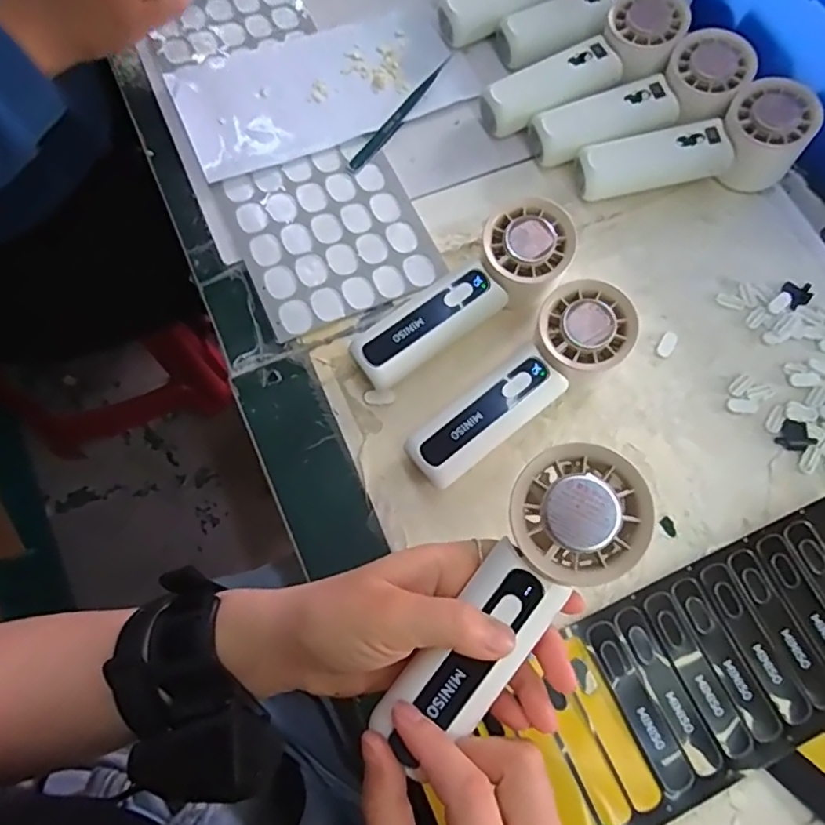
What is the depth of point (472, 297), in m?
0.361
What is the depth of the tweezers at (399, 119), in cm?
45.9
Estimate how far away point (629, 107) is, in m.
0.413
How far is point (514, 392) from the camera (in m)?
0.343
